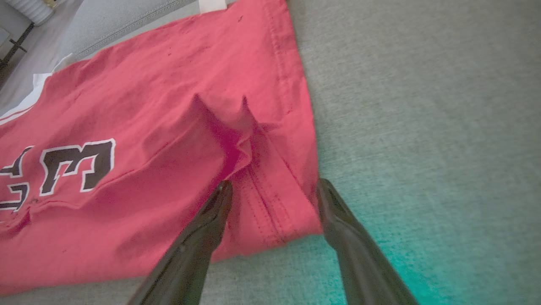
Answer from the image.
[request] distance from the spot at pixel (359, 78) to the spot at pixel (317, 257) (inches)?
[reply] 4.1
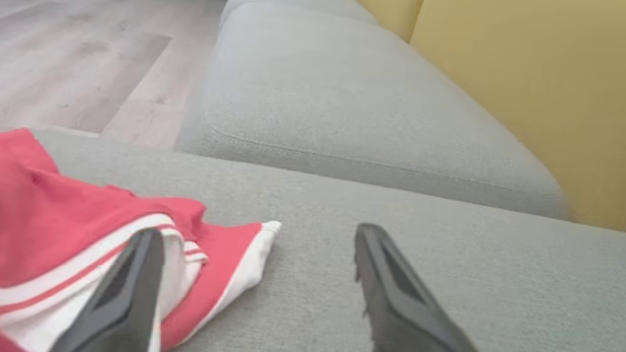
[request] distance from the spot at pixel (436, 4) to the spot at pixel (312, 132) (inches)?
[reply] 40.2
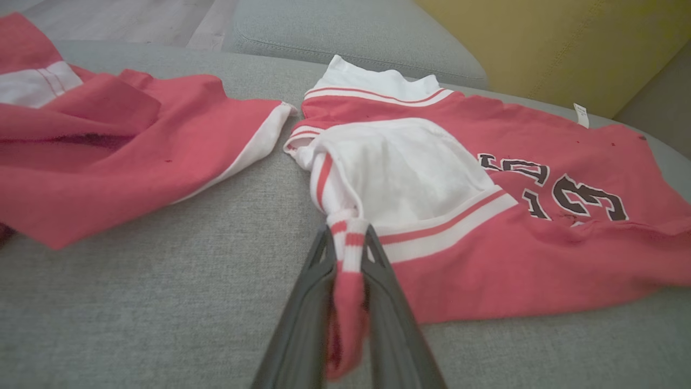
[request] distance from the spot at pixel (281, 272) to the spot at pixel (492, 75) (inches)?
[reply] 28.2
